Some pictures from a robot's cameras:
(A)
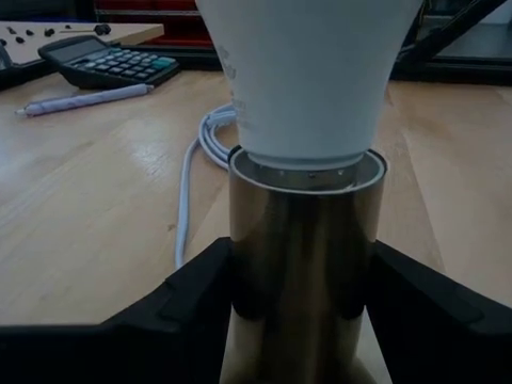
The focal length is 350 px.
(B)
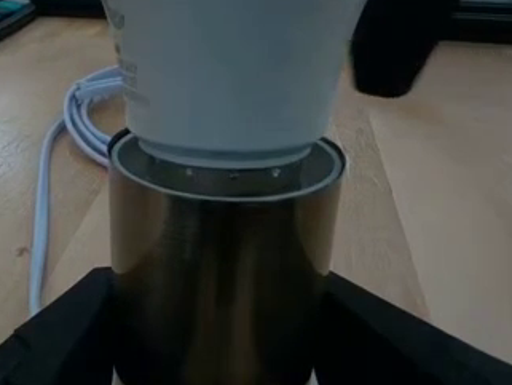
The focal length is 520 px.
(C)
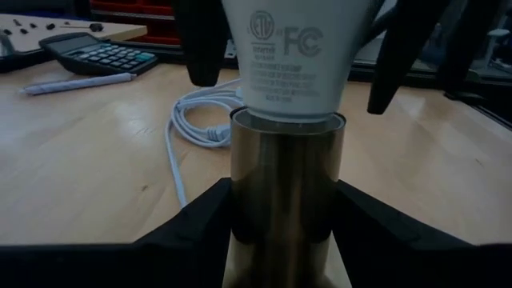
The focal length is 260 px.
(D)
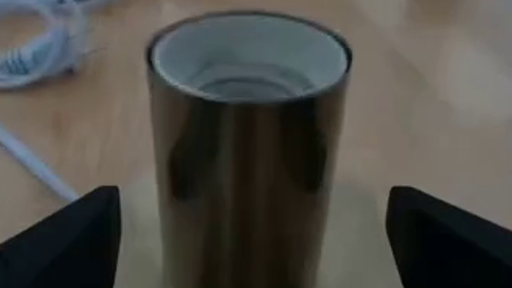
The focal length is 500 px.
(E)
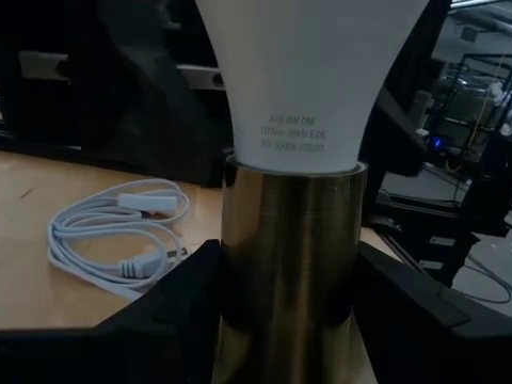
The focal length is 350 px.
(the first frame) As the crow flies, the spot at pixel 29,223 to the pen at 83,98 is 21.9 centimetres.
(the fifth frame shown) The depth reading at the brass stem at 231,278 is 8.7 centimetres.
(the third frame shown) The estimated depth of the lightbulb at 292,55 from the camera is 6.7 centimetres.
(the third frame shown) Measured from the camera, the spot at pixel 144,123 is 27.8 centimetres away.
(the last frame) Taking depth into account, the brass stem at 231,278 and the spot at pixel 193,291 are 1.8 centimetres apart.
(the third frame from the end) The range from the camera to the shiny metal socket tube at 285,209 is 8.2 centimetres.
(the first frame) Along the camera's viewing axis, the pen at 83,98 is 37.9 centimetres out.
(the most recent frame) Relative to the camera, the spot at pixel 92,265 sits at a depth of 26.0 centimetres.
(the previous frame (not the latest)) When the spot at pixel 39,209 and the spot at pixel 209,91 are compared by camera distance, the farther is the spot at pixel 39,209.
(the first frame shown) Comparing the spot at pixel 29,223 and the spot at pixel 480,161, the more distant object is the spot at pixel 480,161.
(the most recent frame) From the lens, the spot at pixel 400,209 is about 53.6 centimetres away.
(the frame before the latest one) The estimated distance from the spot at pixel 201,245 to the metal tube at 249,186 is 2.4 centimetres.
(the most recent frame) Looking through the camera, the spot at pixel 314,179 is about 7.6 centimetres away.
